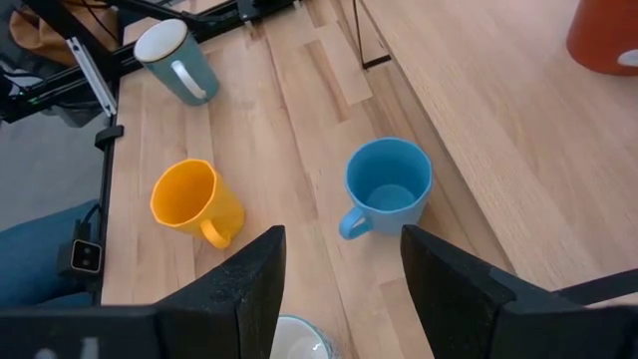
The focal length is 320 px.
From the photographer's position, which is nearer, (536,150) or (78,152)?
(536,150)

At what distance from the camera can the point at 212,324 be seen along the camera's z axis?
4.9cm

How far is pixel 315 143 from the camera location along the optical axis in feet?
1.612

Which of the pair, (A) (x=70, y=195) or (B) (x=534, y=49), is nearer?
(B) (x=534, y=49)

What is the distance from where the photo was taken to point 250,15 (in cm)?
64.9

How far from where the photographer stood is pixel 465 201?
0.395m

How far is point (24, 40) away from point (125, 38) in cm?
61.5

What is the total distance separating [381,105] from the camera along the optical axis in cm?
49.3

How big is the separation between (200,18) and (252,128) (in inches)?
11.92

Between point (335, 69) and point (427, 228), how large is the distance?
312 millimetres

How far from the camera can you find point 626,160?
23.1cm

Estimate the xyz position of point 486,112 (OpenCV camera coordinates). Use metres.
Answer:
(0.148, -0.061, 0.277)

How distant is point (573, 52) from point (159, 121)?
611mm

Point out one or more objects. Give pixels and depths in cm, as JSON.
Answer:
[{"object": "blue mug", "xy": [388, 187], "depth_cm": 41.6}]

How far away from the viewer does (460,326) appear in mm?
72

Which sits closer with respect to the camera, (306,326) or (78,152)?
(306,326)

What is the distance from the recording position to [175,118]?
0.596m

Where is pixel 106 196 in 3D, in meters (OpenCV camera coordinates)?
(-0.357, 0.024, 0.548)
